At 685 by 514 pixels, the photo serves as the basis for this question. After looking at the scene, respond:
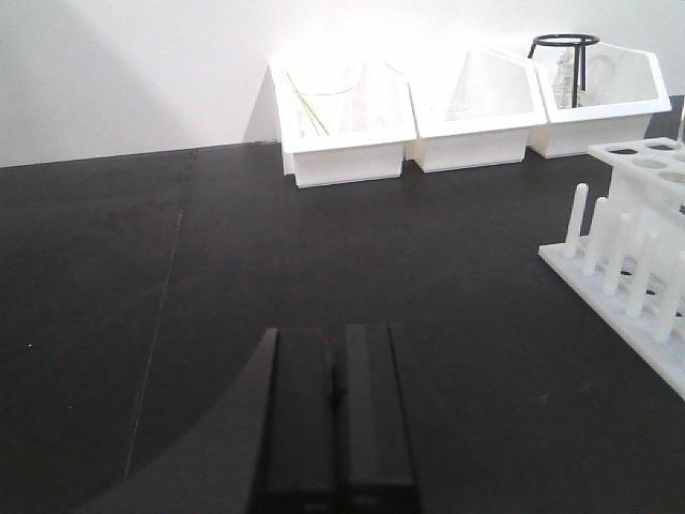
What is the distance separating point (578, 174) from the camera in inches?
24.45

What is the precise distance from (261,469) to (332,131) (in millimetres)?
661

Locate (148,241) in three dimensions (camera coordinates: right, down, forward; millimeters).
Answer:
(-185, 10, 538)

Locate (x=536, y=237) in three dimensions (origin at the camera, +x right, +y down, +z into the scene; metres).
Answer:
(0.195, 0.005, 0.494)

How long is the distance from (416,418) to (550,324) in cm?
33.3

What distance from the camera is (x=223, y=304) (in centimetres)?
42.8

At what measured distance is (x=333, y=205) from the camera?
0.59 meters

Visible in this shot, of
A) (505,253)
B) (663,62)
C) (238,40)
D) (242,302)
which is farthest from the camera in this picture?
(663,62)

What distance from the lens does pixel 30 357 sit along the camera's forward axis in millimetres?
382

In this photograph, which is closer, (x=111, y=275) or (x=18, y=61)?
(x=111, y=275)

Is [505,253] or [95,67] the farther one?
[95,67]

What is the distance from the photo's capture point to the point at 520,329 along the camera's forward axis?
14.83 inches

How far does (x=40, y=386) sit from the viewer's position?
1.164ft

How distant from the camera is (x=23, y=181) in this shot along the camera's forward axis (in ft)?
2.35

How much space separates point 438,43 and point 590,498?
683 mm

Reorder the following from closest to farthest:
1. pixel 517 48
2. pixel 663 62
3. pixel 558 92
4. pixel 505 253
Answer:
pixel 505 253 → pixel 558 92 → pixel 517 48 → pixel 663 62

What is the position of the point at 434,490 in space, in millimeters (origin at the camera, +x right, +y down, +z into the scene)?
(13, 33, 68)

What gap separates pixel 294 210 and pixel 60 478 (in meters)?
0.35

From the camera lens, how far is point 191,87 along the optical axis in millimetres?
773

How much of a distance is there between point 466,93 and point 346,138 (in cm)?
29.9

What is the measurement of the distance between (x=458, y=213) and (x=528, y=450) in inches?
11.66

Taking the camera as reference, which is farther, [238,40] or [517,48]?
[517,48]

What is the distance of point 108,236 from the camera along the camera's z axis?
554mm
